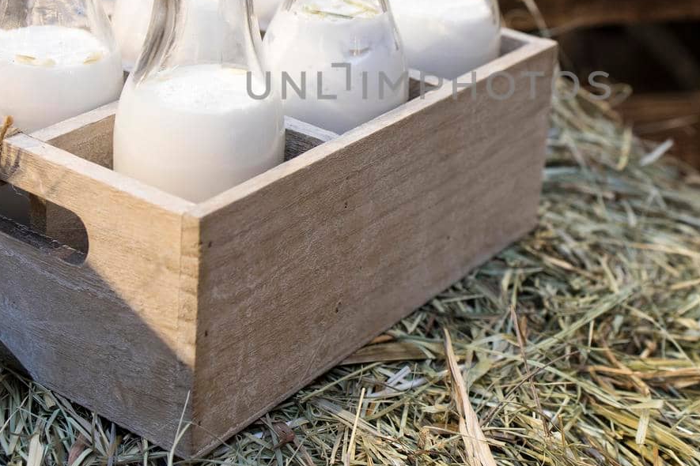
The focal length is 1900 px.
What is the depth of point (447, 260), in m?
1.003
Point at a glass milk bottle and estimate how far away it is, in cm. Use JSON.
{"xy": [191, 58], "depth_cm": 86.7}
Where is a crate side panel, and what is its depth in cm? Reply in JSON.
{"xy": [361, 241], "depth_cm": 92.1}
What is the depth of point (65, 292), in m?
0.867
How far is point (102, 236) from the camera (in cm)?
84.3
